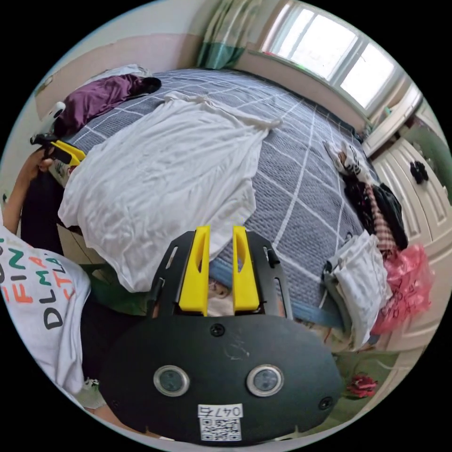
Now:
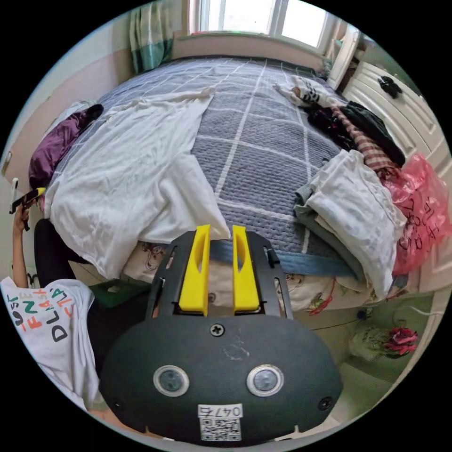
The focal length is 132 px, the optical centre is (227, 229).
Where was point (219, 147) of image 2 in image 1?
[281, 197]
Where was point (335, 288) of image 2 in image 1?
[329, 336]
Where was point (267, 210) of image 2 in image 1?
[306, 270]
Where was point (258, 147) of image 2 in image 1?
[309, 209]
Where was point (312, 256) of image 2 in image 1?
[323, 311]
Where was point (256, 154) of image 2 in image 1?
[308, 216]
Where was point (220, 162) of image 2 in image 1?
[281, 214]
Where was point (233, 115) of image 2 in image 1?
[294, 166]
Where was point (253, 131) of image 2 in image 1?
[307, 190]
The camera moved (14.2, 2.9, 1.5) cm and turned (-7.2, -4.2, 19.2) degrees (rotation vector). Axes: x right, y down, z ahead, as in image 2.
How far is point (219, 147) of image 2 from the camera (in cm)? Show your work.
In image 1: (281, 197)
Lens distortion: too large to triangulate
Estimated depth ≈ 27.8 cm
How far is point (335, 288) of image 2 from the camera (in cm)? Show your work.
In image 1: (329, 336)
Lens distortion: too large to triangulate
Estimated depth ≈ 22.1 cm
